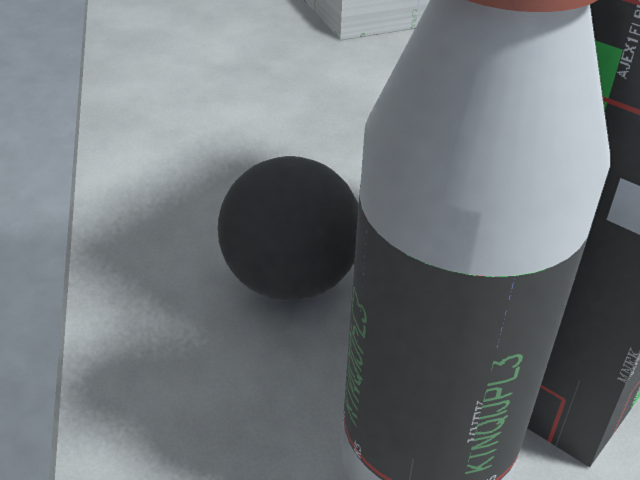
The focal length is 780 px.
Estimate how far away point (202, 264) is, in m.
0.28
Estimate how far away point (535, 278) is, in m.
0.15
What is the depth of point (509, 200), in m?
0.14
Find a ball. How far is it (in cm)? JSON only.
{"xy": [289, 228], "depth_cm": 23.7}
